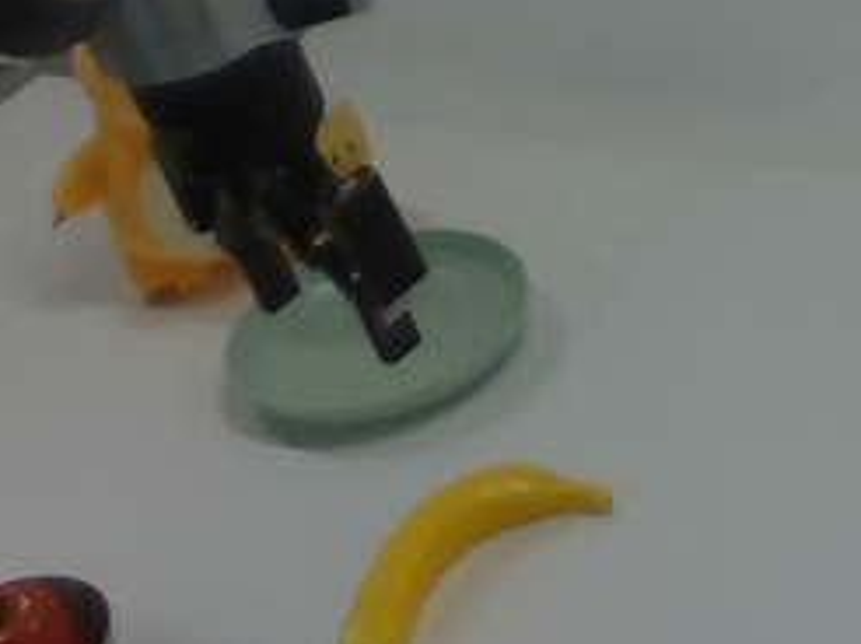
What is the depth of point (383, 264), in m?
0.948
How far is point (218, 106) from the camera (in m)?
0.888
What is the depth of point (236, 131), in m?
0.896
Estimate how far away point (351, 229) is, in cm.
90.7
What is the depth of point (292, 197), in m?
0.923
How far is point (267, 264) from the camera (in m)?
1.021
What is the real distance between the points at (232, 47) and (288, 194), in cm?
7.9
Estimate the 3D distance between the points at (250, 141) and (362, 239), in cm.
6.3
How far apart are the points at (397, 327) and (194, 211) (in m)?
0.125
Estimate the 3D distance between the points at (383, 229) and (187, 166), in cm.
8.7
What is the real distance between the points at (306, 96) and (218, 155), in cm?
4.6
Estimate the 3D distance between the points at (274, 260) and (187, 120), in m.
0.145
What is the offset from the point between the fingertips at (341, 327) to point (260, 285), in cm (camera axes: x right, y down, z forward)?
-4.1, -2.0, 1.4
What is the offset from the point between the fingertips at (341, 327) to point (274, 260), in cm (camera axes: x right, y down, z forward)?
-3.5, -3.2, 1.7
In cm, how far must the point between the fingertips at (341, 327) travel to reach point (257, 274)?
5.0
